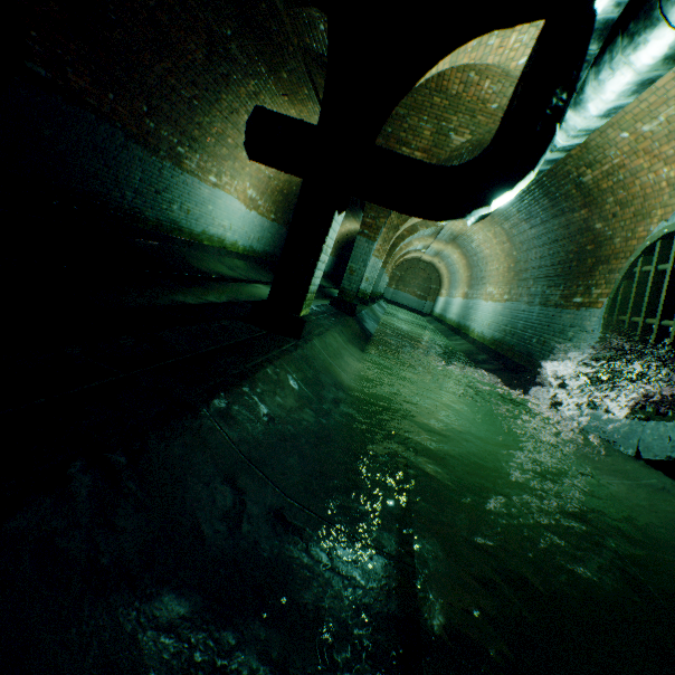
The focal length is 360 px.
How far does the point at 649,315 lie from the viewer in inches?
189

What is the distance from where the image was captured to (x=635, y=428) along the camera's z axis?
14.3ft

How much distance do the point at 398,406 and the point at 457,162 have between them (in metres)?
6.67

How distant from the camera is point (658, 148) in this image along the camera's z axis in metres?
4.97

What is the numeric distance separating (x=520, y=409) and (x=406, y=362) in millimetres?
2424

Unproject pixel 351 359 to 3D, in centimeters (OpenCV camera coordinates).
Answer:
(20, 31, 506)

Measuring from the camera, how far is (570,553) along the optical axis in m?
2.56

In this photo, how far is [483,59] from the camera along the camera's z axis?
4479 mm

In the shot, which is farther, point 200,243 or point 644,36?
point 200,243

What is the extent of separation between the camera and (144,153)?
24.8ft

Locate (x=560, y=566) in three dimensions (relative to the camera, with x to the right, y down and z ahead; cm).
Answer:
(151, 155, 237)

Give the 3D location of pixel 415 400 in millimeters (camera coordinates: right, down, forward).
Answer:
(1114, 905, 5077)

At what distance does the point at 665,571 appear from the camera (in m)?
2.50

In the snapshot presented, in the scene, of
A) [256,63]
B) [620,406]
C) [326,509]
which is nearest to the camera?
[326,509]

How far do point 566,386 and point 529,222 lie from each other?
209 inches

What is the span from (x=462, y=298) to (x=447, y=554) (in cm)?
1940

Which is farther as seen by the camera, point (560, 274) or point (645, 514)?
point (560, 274)

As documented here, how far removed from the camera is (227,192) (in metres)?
11.1

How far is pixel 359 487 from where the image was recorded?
2.18m

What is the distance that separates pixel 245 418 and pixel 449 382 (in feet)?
19.8

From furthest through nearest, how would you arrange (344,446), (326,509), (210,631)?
1. (344,446)
2. (326,509)
3. (210,631)

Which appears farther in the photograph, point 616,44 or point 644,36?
point 616,44

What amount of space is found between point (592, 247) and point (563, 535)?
21.7 ft
